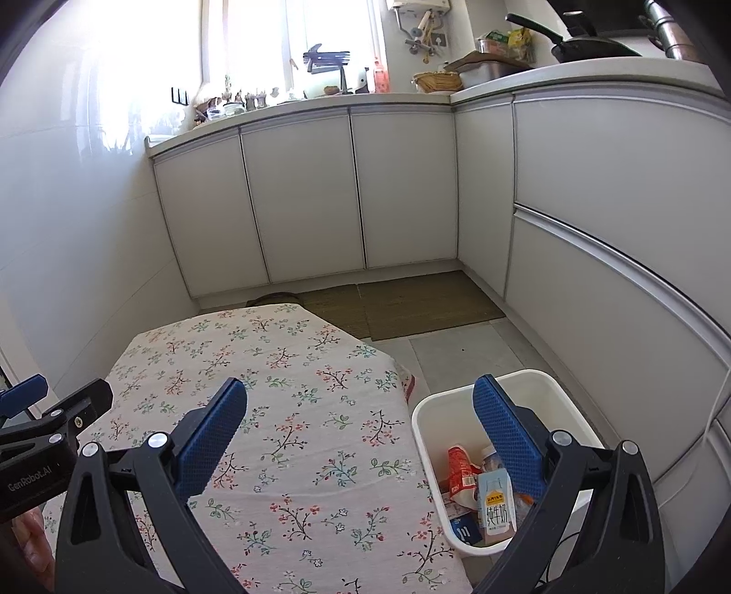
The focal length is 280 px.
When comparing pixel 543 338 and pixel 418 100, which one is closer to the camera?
pixel 543 338

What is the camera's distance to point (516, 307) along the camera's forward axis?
775mm

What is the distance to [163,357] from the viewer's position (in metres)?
0.459

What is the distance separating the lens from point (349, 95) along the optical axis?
2.610ft

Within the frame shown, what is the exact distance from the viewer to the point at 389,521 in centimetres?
21.6

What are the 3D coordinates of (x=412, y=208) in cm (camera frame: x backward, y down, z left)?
(-104.5, -36.8, -20.3)

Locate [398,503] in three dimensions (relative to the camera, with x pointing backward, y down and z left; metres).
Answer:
(-0.232, 0.205, -0.039)

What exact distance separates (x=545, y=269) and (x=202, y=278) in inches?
49.24

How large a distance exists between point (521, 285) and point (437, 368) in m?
0.346

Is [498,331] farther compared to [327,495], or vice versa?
[498,331]

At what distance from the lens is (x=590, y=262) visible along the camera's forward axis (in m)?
0.440

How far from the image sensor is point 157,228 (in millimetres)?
876

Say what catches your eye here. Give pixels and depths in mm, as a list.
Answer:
- brown woven mat (411, 302): 1059 mm
- grey tiled floor (462, 352): 791 mm
- yellow label (495, 500): 306 mm
- white rectangular plastic bin (544, 389): 339 mm
- dark blue carton (464, 530): 334 mm

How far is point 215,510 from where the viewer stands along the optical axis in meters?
0.223

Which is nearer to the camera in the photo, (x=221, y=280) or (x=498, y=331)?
(x=498, y=331)

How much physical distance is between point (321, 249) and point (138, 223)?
73.3 centimetres

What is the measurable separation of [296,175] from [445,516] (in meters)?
1.034

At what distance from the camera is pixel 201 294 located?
111.9 centimetres
